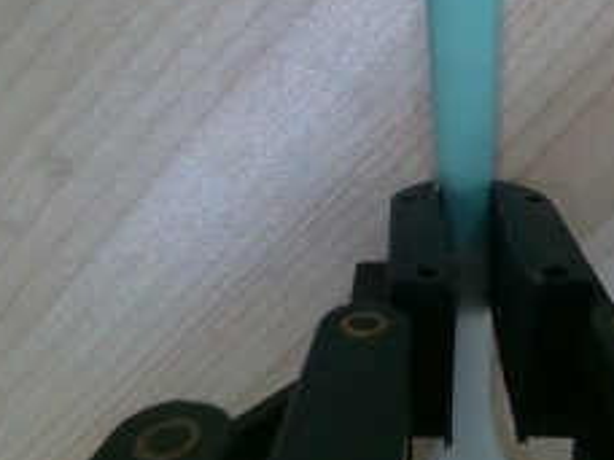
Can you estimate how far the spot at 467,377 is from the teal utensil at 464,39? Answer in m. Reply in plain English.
Going straight from the teal utensil at 464,39 to the spot at 467,377 covers 0.057 metres.

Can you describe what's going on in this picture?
A black gripper reaches in from the bottom, with its two fingers closed around a long, slim object that is teal at the top and whitish lower down. Behind it is a pale wood-grain surface with a soft patch of glare, and the rest of the surface is bare.

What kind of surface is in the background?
It is a light surface with a diagonal wood grain.

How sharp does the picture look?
Slightly soft and grainy.

